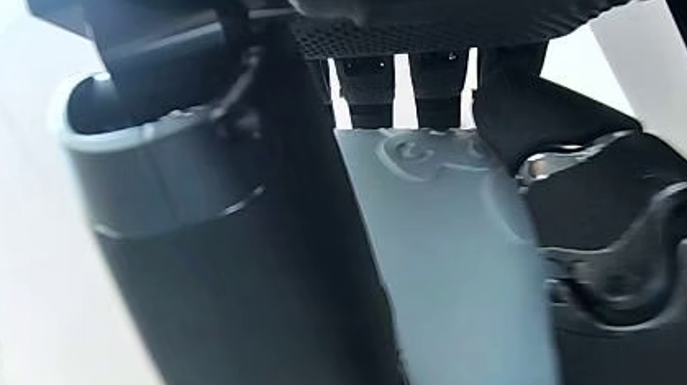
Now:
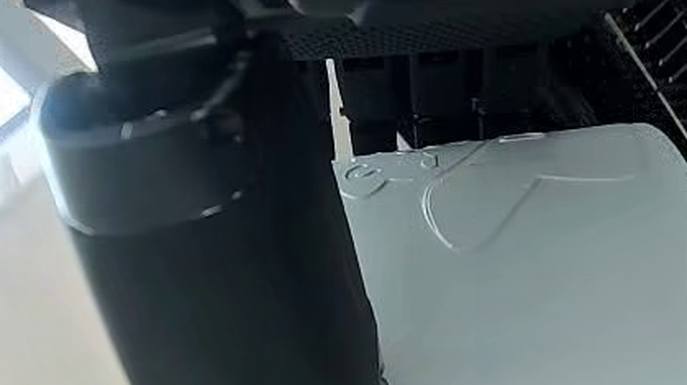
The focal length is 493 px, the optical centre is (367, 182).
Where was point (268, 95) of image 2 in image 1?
on the gripper
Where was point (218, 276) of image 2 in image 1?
on the gripper
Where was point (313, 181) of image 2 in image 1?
on the gripper
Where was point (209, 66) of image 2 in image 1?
on the gripper
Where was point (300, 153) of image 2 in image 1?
on the gripper
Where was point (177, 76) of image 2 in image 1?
on the gripper
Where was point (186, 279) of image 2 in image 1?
on the gripper
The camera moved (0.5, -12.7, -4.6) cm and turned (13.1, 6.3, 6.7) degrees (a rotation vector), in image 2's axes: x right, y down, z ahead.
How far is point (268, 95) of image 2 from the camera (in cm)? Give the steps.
Match in image 1: it moves with the camera, so can't triangulate
Estimated depth ≈ 6.0 cm
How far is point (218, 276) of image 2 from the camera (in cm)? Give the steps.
Match in image 1: it moves with the camera, so can't triangulate
Estimated depth ≈ 6.1 cm
